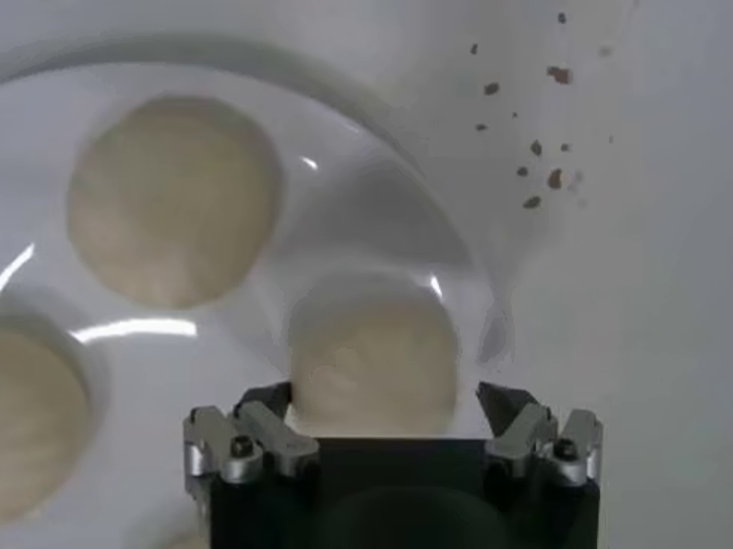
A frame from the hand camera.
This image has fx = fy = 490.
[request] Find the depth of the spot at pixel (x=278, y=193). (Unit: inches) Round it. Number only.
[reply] 9
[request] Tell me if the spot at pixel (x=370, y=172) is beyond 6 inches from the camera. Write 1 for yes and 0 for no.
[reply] 1
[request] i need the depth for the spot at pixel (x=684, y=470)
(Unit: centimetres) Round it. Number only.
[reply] 29
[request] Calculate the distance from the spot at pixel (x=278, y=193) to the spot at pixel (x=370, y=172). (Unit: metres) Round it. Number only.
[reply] 0.04
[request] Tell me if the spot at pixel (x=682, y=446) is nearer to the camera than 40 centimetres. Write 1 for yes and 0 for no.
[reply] 1
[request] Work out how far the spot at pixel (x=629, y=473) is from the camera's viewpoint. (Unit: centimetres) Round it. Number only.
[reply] 29
